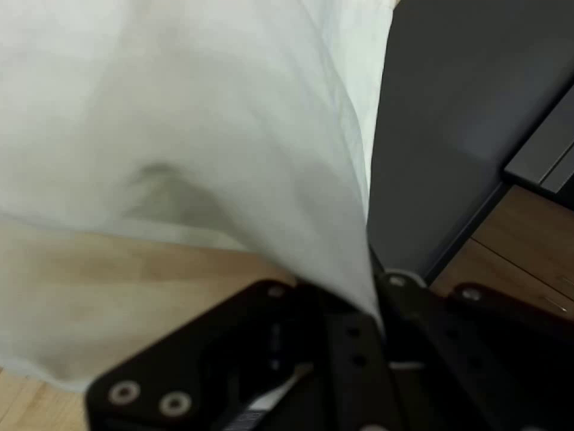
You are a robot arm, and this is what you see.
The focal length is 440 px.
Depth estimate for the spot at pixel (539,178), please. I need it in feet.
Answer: 6.7ft
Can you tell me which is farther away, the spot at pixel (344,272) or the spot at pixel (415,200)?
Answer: The spot at pixel (415,200)
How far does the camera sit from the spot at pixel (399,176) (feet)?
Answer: 5.9ft
